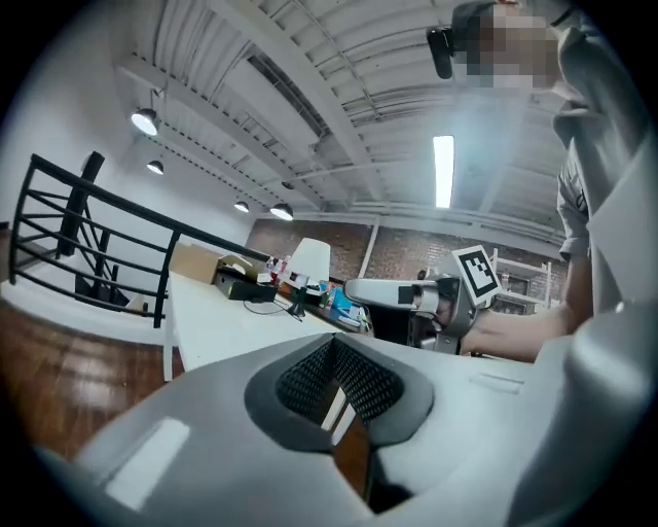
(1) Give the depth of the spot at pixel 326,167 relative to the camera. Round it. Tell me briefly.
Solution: It's 2.6 m away.
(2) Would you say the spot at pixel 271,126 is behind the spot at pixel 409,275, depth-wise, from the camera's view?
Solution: No
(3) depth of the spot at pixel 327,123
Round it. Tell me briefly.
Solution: Roughly 1.6 m.
